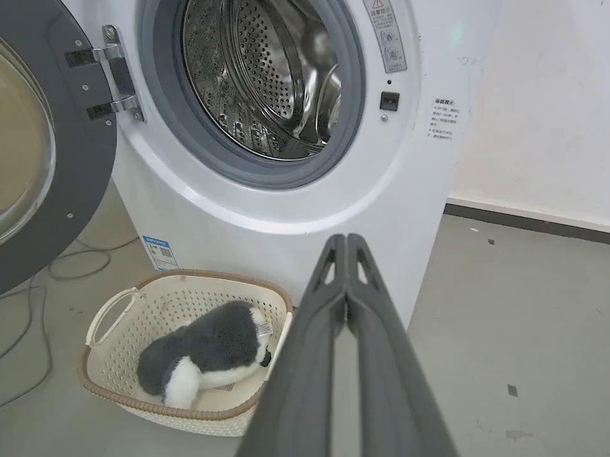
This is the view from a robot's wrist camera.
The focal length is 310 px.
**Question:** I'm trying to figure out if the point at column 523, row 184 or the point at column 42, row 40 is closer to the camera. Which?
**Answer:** the point at column 42, row 40

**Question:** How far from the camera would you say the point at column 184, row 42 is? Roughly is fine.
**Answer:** roughly 0.51 metres

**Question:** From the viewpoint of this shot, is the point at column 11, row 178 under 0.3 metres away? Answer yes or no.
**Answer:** no

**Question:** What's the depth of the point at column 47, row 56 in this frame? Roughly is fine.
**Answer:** roughly 0.41 metres

